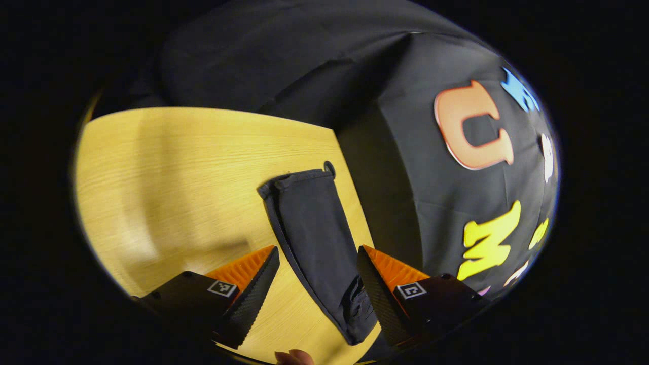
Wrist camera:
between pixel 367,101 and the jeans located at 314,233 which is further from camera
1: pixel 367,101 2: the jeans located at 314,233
1: pixel 367,101
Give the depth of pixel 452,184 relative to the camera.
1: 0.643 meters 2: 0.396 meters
2: 0.396 meters
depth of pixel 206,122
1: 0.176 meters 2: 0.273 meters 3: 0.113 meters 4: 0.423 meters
1: 0.176 meters
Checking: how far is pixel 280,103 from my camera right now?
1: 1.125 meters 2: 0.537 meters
2: 0.537 meters
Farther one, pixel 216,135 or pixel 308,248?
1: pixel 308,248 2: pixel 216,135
1: pixel 308,248
